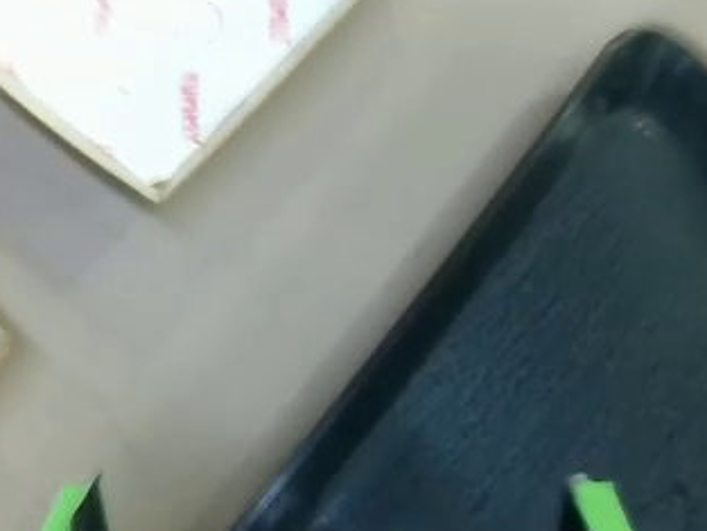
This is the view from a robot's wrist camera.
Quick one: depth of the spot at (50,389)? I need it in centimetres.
The spot at (50,389) sits about 24 cm away.
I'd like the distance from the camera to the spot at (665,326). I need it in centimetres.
I'd estimate 29 cm.
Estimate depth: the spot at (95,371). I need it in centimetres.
25 cm.
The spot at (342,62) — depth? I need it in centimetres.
That's 28 cm.
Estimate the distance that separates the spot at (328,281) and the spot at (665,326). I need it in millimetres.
Approximately 125 mm.
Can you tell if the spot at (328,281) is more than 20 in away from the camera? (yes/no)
No
